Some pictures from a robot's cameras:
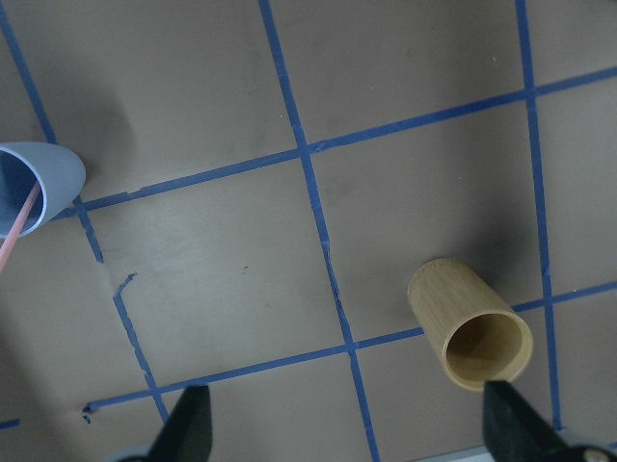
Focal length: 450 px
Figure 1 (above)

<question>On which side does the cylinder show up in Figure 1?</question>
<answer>Right</answer>
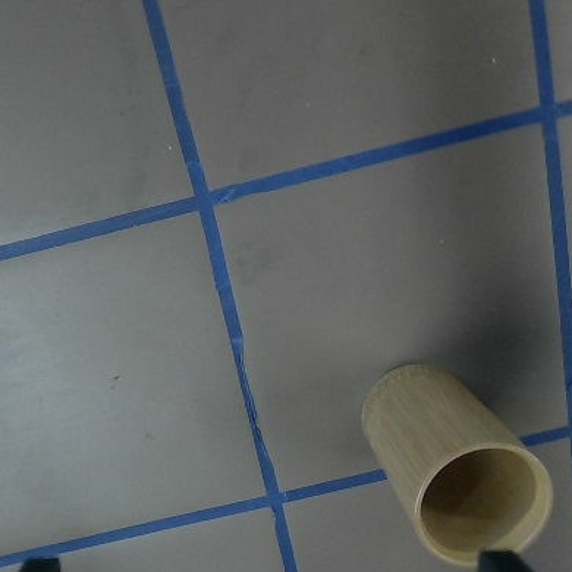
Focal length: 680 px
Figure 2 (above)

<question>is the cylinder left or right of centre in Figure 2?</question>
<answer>Right</answer>
